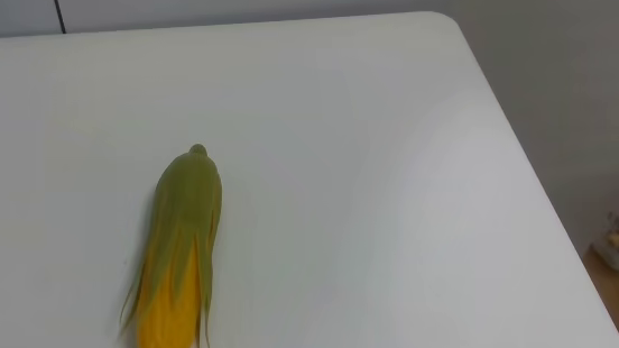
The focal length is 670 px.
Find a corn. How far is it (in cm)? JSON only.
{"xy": [177, 269], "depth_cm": 42.8}
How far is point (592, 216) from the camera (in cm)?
105.7
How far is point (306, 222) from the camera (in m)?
0.507
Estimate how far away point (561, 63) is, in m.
0.782
